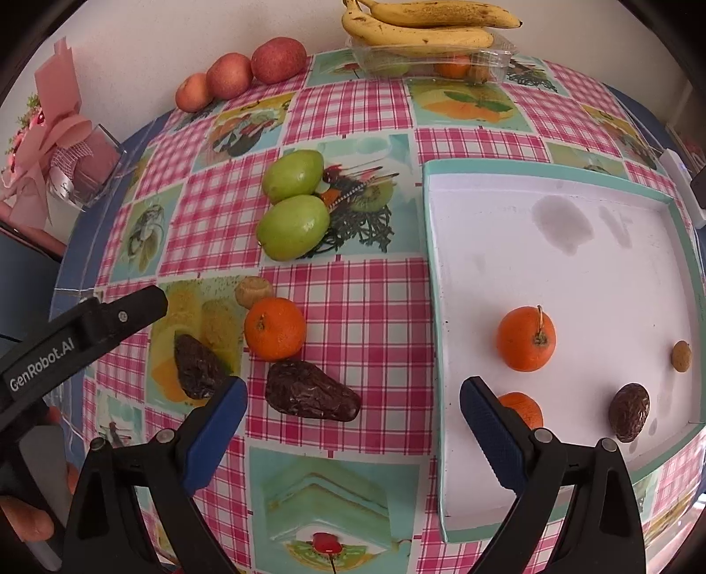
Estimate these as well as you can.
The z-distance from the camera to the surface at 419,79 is 22.0 centimetres.
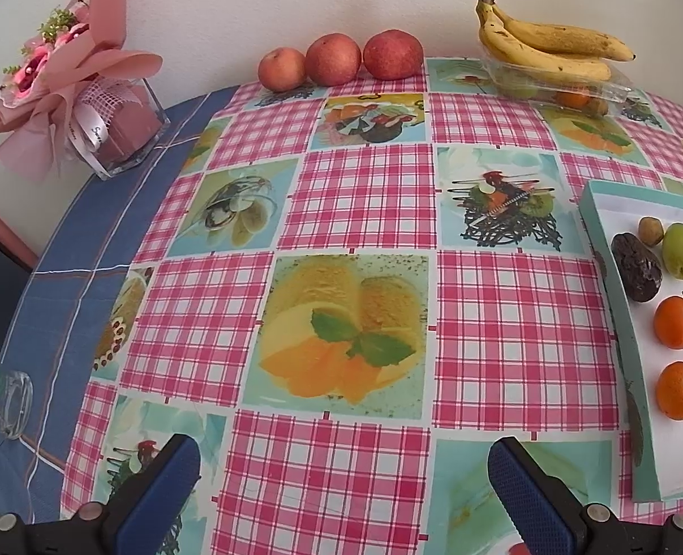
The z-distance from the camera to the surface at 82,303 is 30.6 centimetres.
